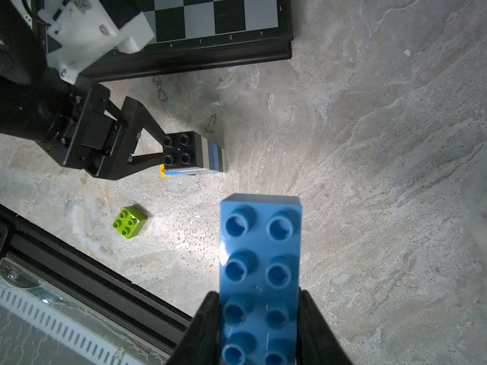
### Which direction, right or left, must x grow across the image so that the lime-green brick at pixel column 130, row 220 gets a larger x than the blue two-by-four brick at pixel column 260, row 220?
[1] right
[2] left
[2]

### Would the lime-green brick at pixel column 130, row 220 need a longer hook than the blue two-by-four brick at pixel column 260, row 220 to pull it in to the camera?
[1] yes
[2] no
[1]

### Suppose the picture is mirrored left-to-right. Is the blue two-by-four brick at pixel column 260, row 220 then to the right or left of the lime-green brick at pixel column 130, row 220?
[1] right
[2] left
[2]

